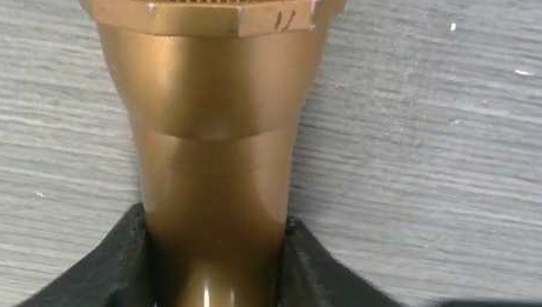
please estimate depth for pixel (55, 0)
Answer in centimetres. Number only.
12.2
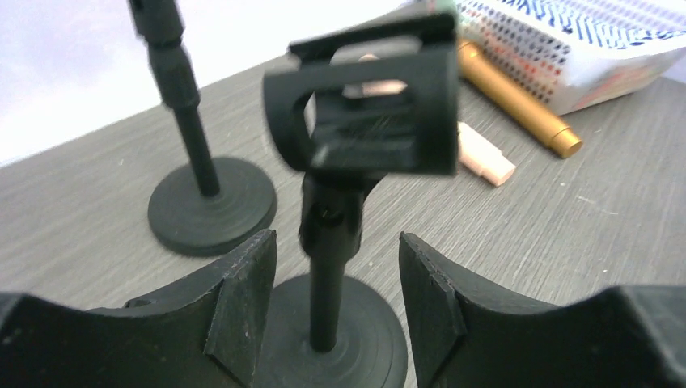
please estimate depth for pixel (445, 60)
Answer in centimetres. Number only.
6.9
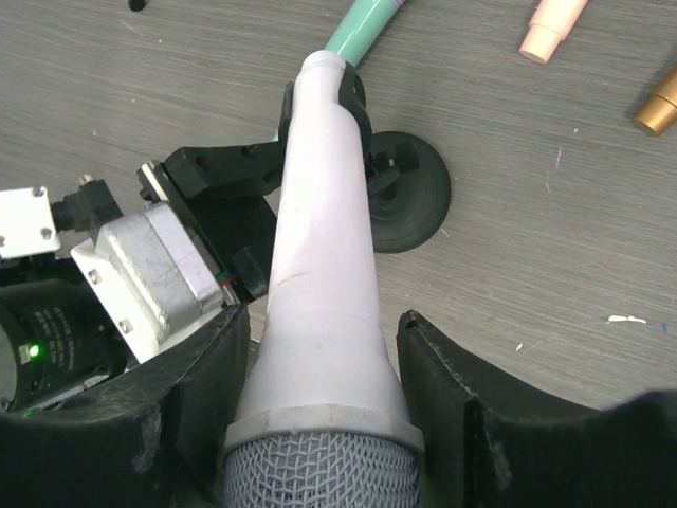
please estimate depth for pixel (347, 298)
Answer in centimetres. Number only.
12.1
